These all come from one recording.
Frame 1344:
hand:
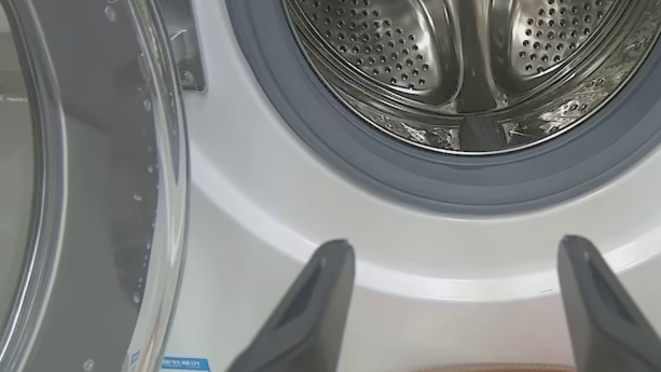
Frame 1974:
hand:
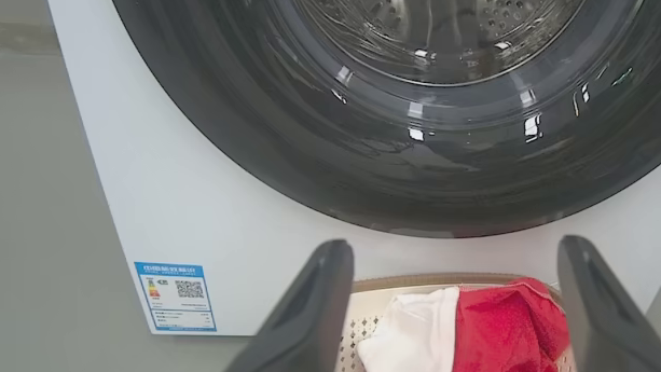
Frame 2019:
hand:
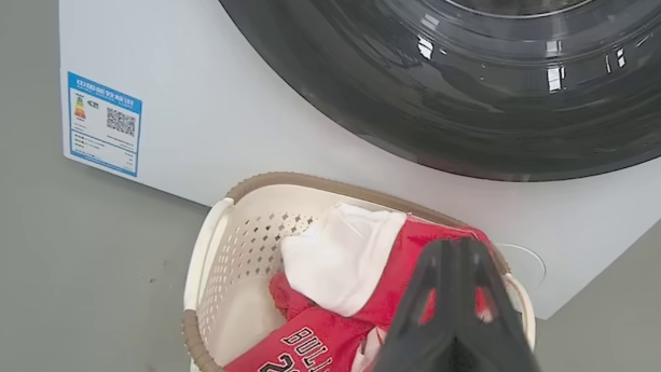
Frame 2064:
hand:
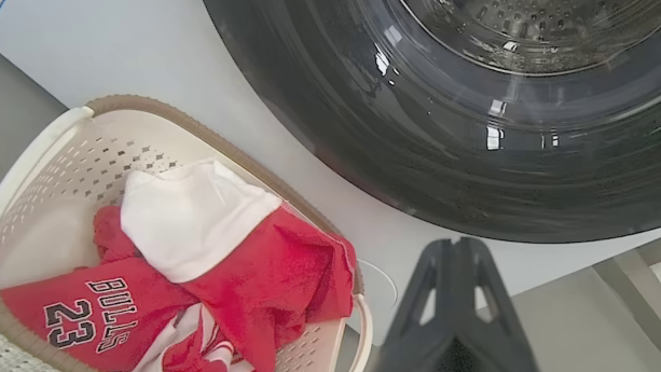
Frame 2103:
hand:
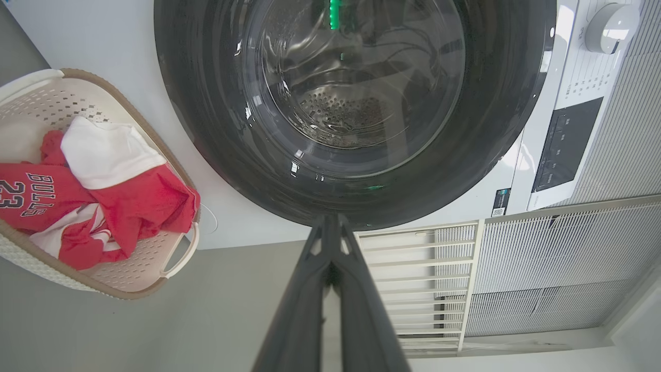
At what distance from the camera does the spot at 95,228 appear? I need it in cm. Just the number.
36.4

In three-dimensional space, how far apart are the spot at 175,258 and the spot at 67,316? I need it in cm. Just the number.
19.1

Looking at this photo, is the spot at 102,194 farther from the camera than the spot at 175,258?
No.

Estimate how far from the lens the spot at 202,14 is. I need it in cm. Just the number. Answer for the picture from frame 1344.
35.9

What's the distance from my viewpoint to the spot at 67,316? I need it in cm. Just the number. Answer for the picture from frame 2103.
37.2

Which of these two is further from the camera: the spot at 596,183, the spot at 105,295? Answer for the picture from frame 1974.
spot at 105,295

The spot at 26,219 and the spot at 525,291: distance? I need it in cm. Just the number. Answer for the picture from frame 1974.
66.3

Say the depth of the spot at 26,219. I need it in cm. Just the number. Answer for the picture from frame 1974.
79.3

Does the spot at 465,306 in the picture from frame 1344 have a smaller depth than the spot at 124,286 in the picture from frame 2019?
Yes.

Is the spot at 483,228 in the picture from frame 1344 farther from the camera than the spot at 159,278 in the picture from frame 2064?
No.

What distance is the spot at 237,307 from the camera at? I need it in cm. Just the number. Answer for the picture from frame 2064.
48.7

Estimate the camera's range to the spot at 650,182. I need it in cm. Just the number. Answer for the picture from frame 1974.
45.3

